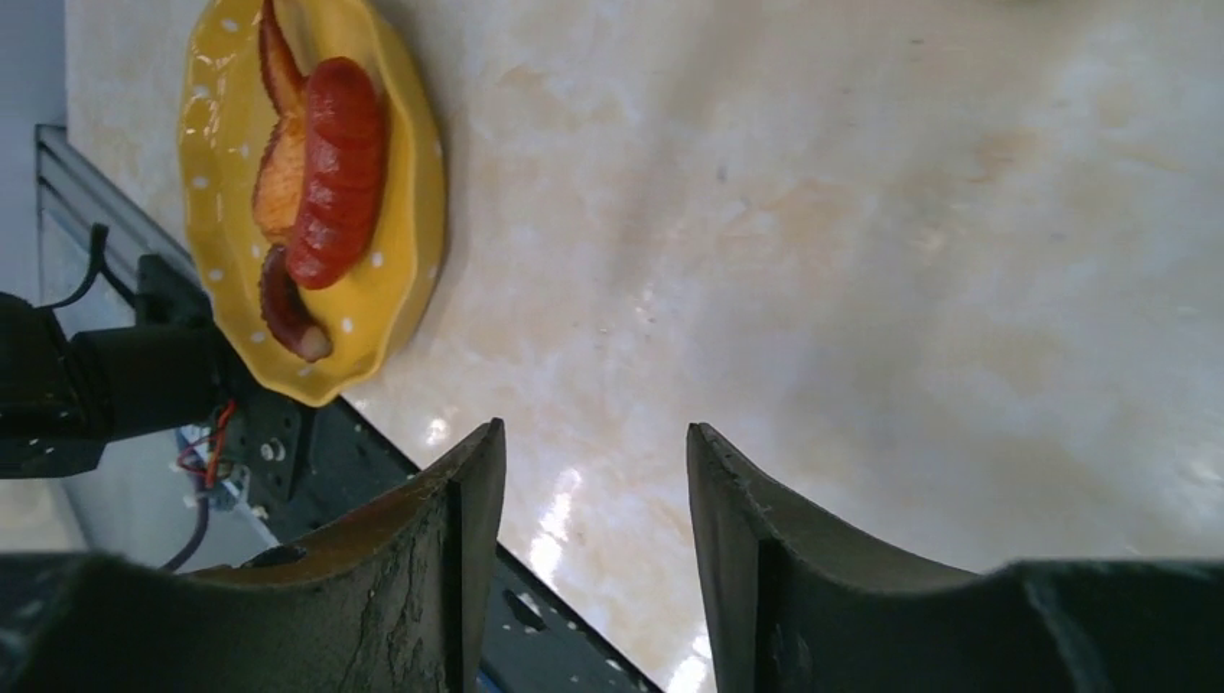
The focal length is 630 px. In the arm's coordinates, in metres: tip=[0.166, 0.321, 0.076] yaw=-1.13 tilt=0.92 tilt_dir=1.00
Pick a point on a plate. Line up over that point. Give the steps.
Plate: pixel (410, 217)
Spot straight below the gripper: (712, 393)
Offset right in the picture ≈ -0.114 m
Offset up in the picture ≈ 0.058 m
Picture right, in the arm's axes = (cos(yaw), sin(yaw)) = (cos(-1.13), sin(-1.13)) = (0.427, -0.904)
Picture up, in the arm's axes = (-sin(yaw), cos(yaw)) = (0.904, 0.427)
Move = offset right × picture right + offset up × picture up = -0.114 × (0.427, -0.904) + 0.058 × (0.904, 0.427) = (0.004, 0.128) m
Goal = tip + move = (0.166, 0.321) + (0.004, 0.128) = (0.170, 0.449) m
Length of the move = √(0.004² + 0.128²) = 0.128 m
Already lined up (within 0.02 m)? 0.128 ≥ 0.02, so no
